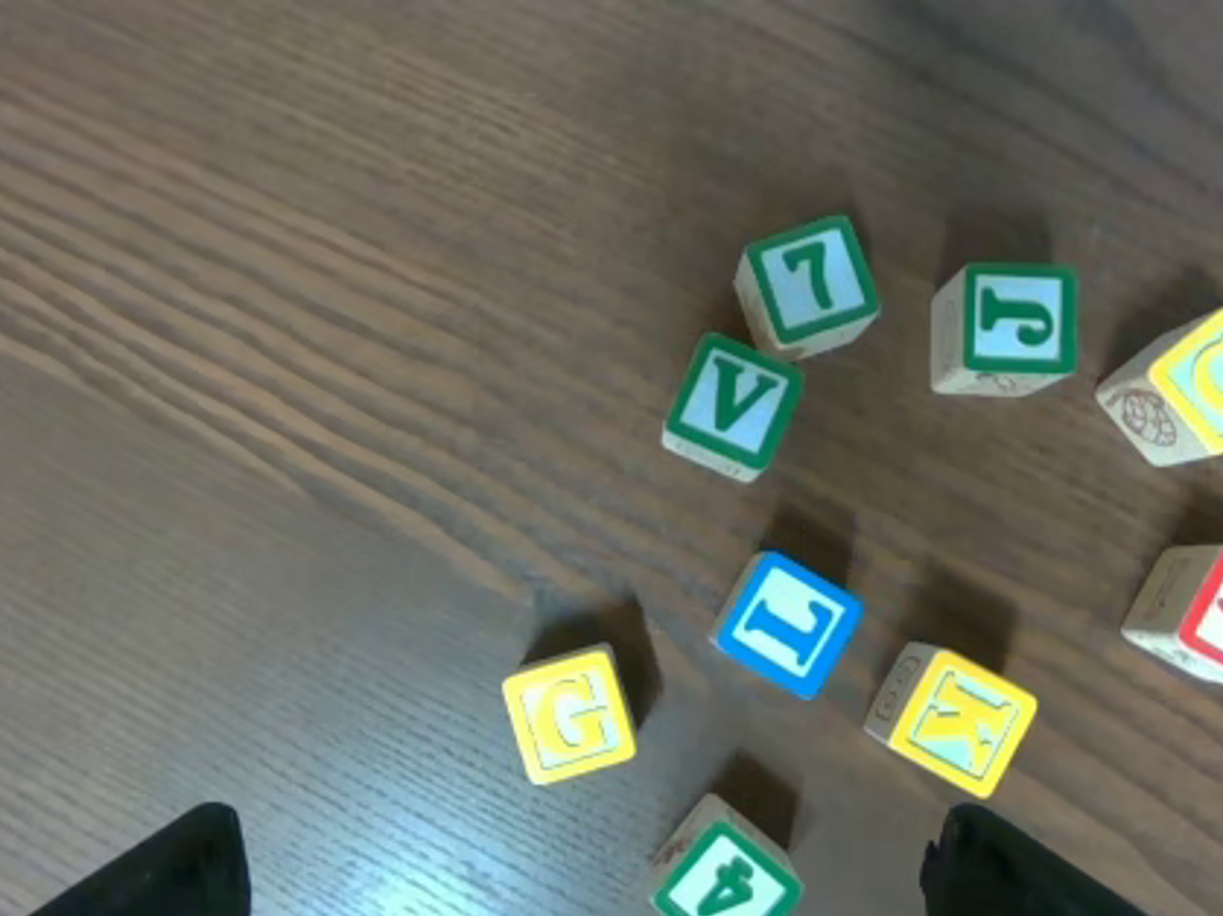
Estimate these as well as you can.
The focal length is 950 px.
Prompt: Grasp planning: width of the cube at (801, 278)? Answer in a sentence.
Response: The span of the cube at (801, 278) from edge to edge is 1.4 in.

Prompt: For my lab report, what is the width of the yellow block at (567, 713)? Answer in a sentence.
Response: The real width of the yellow block at (567, 713) is roughly 1.2 in.

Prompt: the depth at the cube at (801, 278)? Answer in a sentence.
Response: The cube at (801, 278) is at a depth of 10.2 in.

